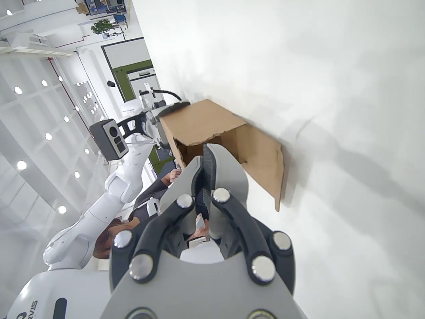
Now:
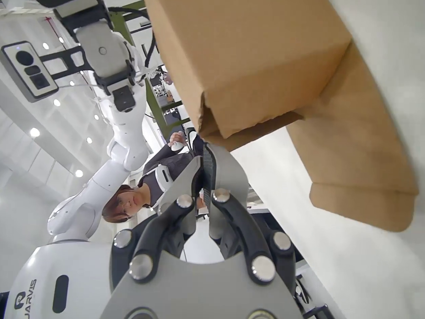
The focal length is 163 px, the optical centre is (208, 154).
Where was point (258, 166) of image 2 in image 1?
hidden
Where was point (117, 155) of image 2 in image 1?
[115, 189]
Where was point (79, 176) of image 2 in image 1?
[62, 213]
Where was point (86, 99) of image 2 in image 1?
[79, 133]
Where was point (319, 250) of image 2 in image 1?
hidden
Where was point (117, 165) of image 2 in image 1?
[114, 198]
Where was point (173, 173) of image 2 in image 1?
hidden
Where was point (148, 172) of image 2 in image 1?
[140, 205]
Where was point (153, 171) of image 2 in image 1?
[144, 204]
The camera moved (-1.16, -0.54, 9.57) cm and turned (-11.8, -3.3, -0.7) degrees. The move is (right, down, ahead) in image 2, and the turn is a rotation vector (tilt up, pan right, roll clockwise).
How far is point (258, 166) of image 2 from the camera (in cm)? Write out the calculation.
Same point in image 1: hidden, so can't triangulate
Estimated depth ≈ 26.7 cm
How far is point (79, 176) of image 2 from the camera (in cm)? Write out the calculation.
Same point in image 1: (62, 213)
Lens distortion: too large to triangulate
Estimated depth ≈ 520.2 cm
